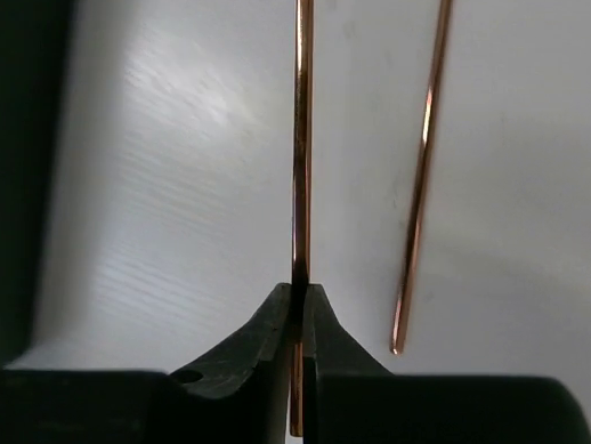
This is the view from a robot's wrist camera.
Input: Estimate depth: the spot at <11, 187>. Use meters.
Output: 0.194 m
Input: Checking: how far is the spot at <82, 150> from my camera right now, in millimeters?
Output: 207 mm
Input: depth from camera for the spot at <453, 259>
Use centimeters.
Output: 20.1 cm
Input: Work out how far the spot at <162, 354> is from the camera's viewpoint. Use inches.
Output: 8.8 in
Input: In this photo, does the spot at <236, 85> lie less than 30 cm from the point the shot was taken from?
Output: yes
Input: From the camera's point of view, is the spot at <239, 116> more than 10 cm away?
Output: yes
